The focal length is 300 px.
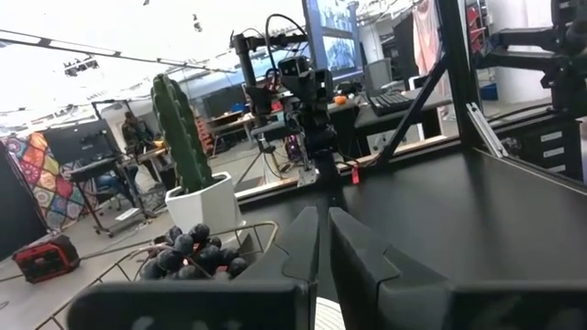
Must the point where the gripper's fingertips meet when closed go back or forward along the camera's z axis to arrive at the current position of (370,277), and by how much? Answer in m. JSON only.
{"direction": "back", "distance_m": 0.049}

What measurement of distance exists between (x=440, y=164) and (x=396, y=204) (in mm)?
147

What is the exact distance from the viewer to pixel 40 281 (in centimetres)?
271.3

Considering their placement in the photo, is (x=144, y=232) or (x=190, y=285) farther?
(x=144, y=232)

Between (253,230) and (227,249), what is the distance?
0.782 feet

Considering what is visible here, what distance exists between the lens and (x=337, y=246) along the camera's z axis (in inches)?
3.36

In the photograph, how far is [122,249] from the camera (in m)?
2.787

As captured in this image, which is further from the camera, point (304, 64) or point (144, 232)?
point (144, 232)

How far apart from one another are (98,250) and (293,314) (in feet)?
12.064

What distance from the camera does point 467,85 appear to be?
2.194 ft

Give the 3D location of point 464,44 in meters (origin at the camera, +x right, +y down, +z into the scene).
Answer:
(0.367, -0.269, 0.642)

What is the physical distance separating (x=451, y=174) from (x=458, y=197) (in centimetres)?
8.3

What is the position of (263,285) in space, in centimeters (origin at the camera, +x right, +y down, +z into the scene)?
(-0.4, 1.4, 3.5)

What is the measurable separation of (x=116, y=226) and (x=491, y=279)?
3940mm

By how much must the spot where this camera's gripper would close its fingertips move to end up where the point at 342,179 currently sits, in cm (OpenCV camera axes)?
(9.0, 0.6, 53.4)

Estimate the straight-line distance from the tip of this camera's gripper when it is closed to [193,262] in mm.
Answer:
226

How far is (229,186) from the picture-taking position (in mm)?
584

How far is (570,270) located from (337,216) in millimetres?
295

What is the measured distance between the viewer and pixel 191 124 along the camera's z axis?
1.859ft

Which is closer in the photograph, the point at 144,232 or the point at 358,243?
the point at 358,243

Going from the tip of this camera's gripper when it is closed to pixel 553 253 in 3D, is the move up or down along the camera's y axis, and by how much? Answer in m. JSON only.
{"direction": "down", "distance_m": 0.064}

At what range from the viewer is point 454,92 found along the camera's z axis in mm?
684

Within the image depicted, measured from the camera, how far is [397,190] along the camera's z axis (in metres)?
0.509

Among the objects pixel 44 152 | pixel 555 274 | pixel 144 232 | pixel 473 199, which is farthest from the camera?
pixel 44 152

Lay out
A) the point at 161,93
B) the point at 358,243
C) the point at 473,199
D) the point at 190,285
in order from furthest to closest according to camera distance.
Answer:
the point at 161,93 > the point at 473,199 > the point at 358,243 > the point at 190,285

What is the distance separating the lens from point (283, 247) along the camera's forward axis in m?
0.073

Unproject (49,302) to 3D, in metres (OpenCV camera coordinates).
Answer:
(-1.911, 1.040, 2.276)
